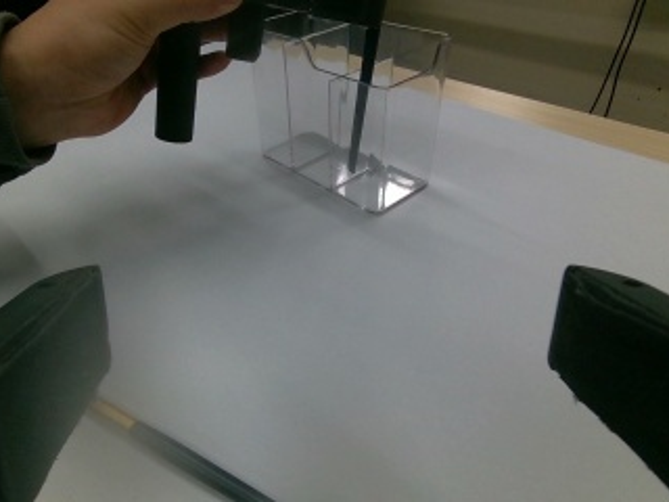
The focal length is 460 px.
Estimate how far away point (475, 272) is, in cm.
25.3
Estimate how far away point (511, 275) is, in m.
0.250
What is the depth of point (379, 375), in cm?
20.7
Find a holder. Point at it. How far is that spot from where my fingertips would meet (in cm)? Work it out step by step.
Where the fingertips would meet: pixel (321, 276), depth ≈ 11.2 cm
Holder: pixel (345, 124), depth ≈ 28.0 cm
Forward = object depth − fingertip depth = 28.0 − 11.2 = 16.8 cm
Right of the fingertips ≈ 2.8 cm
Down from the fingertips ≈ -8.4 cm
Total distance = √(forward² + right² + down²) = √(16.8² + 2.8² + (-8.4)²) = 19.0 cm
